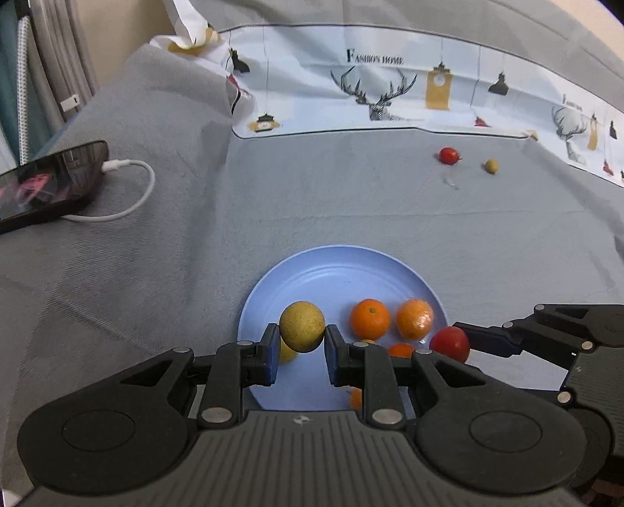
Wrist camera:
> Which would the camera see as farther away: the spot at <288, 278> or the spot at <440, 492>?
the spot at <288, 278>
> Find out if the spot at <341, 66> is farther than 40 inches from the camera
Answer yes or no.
no
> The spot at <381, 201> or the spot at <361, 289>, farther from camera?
the spot at <381, 201>
